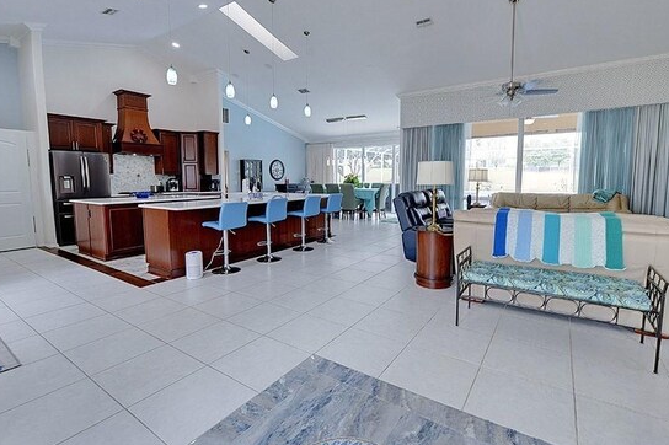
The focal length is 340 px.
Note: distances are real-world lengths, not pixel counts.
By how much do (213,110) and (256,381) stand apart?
308 inches

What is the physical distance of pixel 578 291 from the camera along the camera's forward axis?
244cm

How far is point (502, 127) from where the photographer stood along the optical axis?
735 cm

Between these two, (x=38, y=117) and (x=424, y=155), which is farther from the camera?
(x=424, y=155)

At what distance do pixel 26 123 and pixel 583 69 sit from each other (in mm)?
9952

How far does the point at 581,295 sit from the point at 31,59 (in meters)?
8.16

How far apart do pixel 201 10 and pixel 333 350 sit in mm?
5454

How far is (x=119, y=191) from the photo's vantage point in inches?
291

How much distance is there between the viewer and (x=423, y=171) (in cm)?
367

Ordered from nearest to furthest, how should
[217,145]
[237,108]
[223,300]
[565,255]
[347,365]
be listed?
[347,365] → [565,255] → [223,300] → [217,145] → [237,108]

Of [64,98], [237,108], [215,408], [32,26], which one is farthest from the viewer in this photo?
[237,108]

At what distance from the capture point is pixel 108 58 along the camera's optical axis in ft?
23.2

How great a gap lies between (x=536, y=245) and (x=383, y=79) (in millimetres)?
5569

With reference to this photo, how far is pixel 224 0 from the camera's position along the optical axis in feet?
16.0

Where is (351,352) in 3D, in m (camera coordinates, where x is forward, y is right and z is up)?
(2.47, 0.12, -0.92)

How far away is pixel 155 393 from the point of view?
6.67 feet

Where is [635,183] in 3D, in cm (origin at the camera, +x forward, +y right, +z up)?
(570, 518, 68)

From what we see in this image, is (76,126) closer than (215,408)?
No

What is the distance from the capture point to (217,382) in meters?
2.13

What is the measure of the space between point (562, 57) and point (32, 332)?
778 cm

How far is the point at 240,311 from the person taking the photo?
3193 mm

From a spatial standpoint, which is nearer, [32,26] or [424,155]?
[32,26]

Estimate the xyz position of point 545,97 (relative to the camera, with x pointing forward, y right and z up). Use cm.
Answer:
(618, 397, 235)
